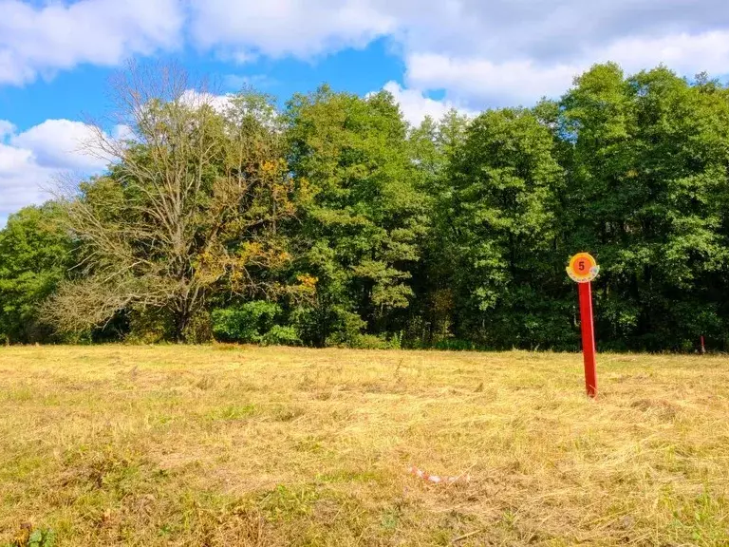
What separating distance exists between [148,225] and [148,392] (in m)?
18.9

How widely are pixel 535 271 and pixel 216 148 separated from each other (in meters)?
17.0

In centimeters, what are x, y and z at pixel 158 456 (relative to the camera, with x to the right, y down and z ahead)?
(-235, 208, 621)

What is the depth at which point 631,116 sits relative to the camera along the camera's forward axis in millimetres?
24301

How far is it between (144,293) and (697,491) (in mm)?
25177

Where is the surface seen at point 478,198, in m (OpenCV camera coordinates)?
(5.22, -3.47, 25.65)

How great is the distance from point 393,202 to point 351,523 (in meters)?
22.9

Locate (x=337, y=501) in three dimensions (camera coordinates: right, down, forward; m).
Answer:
(-0.24, 2.02, 4.89)

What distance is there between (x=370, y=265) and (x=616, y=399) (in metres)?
18.5

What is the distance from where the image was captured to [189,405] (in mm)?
9050

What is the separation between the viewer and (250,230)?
95.4 ft

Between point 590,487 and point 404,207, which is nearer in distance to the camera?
point 590,487

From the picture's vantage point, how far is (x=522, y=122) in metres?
24.8

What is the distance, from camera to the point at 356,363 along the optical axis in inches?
636

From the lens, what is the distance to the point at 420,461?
18.9 ft

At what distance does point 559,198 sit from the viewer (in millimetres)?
26155

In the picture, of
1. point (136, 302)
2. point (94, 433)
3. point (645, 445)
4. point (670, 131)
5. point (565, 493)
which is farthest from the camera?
point (136, 302)

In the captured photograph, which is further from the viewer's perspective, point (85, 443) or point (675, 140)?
point (675, 140)

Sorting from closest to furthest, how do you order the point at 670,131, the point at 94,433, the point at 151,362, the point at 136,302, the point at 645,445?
the point at 645,445 < the point at 94,433 < the point at 151,362 < the point at 670,131 < the point at 136,302

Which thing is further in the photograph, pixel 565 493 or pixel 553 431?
pixel 553 431

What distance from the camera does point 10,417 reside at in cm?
840

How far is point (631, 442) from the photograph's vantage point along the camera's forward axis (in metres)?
6.06

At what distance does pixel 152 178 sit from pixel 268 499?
2556 centimetres
